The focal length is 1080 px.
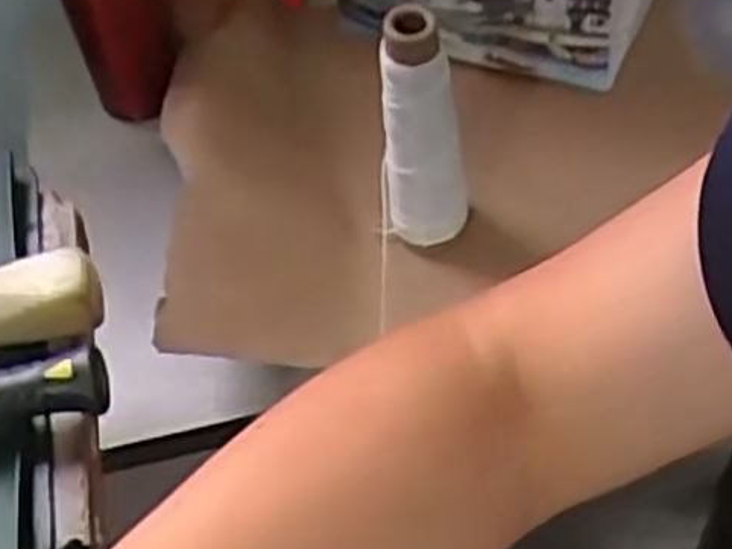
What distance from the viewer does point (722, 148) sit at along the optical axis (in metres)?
0.294

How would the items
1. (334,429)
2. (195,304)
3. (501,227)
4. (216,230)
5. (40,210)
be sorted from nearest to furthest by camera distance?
(334,429) < (40,210) < (195,304) < (501,227) < (216,230)

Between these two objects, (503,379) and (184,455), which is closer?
(503,379)

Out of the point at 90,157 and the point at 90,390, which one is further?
the point at 90,157

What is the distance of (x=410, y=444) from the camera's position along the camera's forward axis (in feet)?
1.064

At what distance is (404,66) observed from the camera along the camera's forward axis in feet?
2.136

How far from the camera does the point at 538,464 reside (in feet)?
1.091

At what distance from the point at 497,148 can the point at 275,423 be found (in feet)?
1.621

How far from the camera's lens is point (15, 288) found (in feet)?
1.600

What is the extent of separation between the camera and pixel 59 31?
718mm

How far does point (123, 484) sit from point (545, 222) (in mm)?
369

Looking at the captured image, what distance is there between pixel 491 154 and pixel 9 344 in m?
0.388

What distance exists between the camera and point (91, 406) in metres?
0.467

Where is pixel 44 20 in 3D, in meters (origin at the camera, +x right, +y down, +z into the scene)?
(-0.211, -0.167, 0.726)

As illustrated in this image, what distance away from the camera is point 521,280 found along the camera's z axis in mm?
345

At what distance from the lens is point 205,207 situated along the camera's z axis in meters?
0.863

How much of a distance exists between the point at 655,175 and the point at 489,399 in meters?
0.610

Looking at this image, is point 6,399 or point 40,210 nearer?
point 6,399

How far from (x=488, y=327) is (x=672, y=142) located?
0.605 m

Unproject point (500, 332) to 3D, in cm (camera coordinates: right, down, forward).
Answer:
(4.1, 1.8, 33.0)

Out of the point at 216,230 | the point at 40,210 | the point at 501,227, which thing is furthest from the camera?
the point at 216,230

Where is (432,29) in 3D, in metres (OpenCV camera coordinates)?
(0.038, -0.142, 0.629)

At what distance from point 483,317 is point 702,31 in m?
0.627
